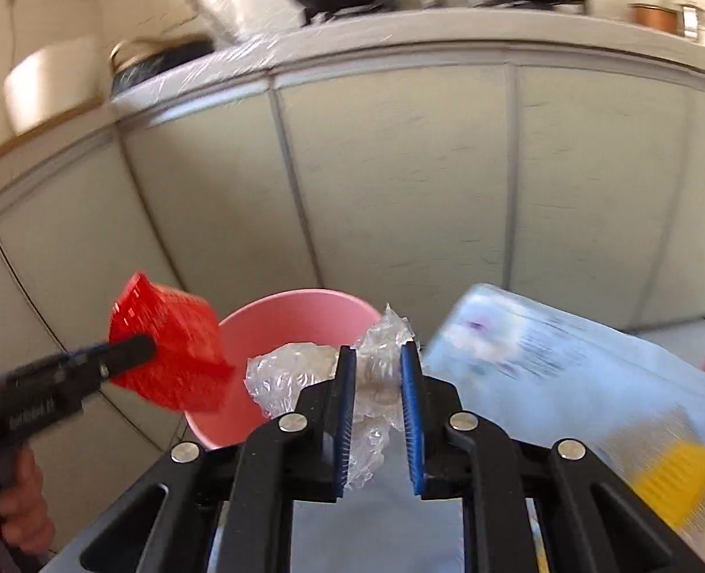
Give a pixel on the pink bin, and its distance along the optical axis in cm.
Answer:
[283,327], 44.1 cm

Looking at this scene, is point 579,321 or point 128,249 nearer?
point 579,321

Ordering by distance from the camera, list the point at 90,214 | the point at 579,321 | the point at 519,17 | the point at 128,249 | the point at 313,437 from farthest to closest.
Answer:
1. the point at 128,249
2. the point at 90,214
3. the point at 519,17
4. the point at 579,321
5. the point at 313,437

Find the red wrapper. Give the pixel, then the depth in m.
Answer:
(168,350), 0.200 m

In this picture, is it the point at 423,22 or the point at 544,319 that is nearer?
the point at 544,319

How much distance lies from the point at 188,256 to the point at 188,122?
0.327 m

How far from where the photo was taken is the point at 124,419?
61.1cm

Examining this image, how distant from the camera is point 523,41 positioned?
401mm

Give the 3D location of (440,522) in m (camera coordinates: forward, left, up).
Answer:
(0.204, -0.058, -0.167)

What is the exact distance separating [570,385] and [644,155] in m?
0.522

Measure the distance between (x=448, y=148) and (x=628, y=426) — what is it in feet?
1.596

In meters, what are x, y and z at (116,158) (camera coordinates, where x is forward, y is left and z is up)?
(0.608, 0.517, 0.264)

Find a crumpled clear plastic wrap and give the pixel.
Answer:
[312,379]

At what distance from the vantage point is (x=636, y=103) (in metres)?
0.408

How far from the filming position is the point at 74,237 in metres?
0.522

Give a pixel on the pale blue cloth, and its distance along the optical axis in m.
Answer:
(577,391), 0.252 m

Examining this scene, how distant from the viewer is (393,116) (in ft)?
1.721

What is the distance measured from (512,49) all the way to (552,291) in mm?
508

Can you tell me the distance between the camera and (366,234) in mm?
676

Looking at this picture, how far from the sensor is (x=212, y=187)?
2.156 ft

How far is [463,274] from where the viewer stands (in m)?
0.701
